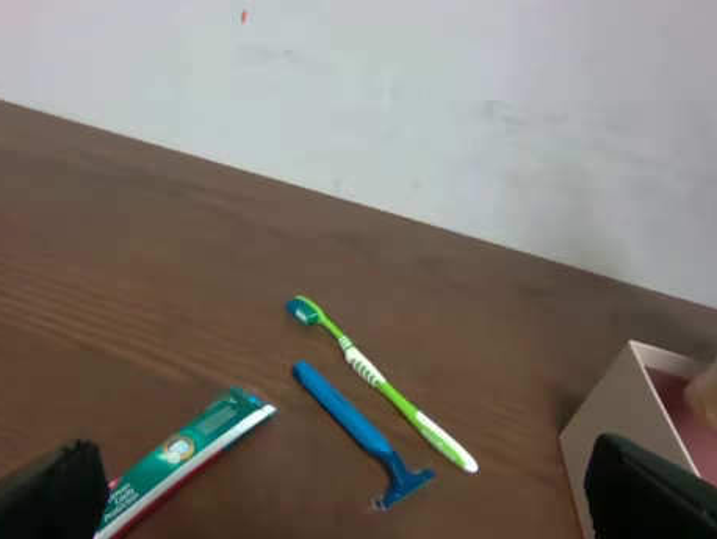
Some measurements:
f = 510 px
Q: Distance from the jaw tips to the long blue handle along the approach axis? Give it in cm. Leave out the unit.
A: 15.9
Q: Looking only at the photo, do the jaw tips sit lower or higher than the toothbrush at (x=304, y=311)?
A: lower
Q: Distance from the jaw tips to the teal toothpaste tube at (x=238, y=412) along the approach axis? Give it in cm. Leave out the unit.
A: 16.2
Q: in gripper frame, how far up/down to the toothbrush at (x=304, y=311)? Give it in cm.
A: down 12.2
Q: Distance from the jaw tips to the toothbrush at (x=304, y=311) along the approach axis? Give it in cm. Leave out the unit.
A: 27.7
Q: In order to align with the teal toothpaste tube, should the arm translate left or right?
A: left
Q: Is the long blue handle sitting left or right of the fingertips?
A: right
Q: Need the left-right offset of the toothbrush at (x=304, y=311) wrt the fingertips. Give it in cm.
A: left 2.4
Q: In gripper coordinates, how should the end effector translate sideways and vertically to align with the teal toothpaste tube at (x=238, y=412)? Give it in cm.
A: left 5.6 and down 12.6
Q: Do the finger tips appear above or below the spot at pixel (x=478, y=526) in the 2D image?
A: above
